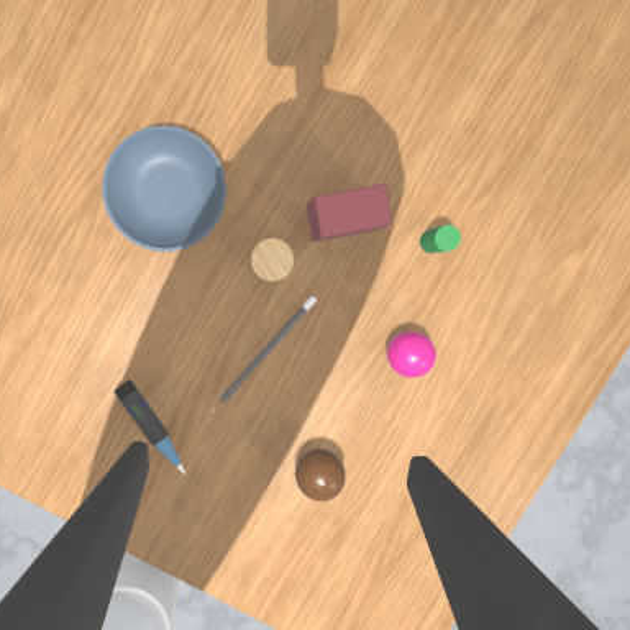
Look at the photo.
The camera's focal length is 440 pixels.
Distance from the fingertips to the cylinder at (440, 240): 12.7 in.
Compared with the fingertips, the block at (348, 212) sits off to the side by 2.7 in right.
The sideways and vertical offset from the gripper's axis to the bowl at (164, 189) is 3.6 in left and 2.4 in up.
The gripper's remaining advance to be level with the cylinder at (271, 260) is 11.2 in.
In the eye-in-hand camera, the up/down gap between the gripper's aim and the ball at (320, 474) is 7.0 in down.
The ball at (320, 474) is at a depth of 15.2 in.
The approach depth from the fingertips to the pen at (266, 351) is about 11.0 in.
